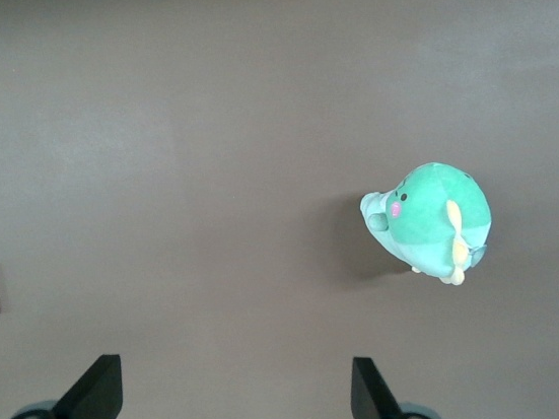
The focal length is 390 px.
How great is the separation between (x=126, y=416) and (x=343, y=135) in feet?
1.863

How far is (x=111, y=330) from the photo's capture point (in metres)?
0.607

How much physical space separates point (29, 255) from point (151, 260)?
7.65 inches

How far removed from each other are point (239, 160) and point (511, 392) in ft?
1.812

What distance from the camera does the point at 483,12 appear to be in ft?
1.787

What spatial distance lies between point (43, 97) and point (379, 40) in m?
0.489

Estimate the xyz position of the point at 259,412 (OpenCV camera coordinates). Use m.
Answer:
(-0.033, 0.329, 0.621)

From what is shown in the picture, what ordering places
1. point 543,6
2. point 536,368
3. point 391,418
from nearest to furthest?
point 391,418
point 543,6
point 536,368

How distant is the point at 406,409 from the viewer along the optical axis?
592mm

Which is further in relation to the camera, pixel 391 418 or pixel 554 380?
pixel 554 380

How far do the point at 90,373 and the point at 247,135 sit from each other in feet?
1.542

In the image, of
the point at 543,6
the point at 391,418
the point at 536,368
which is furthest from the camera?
the point at 536,368

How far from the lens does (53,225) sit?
0.588 m

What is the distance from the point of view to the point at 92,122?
0.569 m

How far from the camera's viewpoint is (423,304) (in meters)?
0.595

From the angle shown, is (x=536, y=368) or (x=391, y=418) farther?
(x=536, y=368)

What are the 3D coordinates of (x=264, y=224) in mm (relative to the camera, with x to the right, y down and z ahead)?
(-23, 23, 584)

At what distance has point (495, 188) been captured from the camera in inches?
22.54

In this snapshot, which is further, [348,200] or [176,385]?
[176,385]

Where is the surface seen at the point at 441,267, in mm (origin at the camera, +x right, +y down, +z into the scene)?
(171, 61, 417)

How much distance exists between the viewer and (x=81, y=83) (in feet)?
1.845

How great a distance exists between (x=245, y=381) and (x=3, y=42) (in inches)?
24.53

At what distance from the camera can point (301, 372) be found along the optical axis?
24.08 inches
